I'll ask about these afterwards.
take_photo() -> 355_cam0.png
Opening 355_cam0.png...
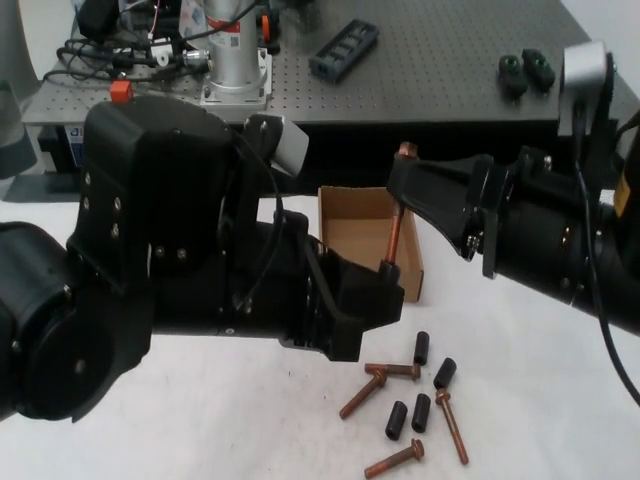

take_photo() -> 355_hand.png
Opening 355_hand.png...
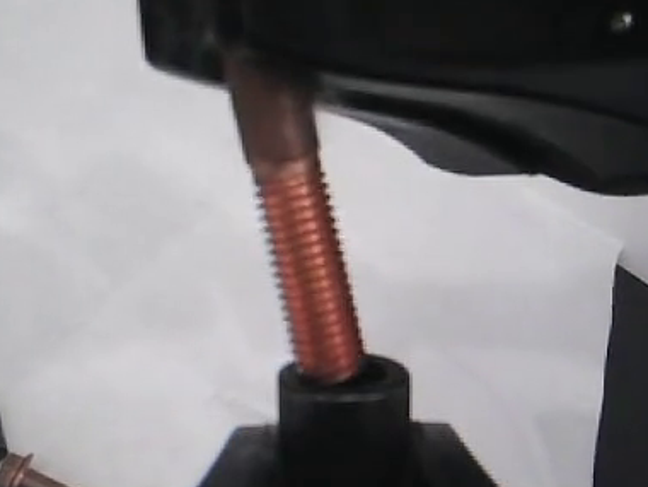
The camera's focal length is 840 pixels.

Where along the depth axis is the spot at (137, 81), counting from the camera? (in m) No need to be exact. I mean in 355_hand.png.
About 0.56 m
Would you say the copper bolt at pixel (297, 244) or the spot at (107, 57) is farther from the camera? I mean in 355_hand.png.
The spot at (107, 57)
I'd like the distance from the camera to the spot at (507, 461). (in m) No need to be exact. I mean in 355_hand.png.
About 0.47 m
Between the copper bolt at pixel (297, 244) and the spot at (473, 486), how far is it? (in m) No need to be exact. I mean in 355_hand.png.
About 0.04 m
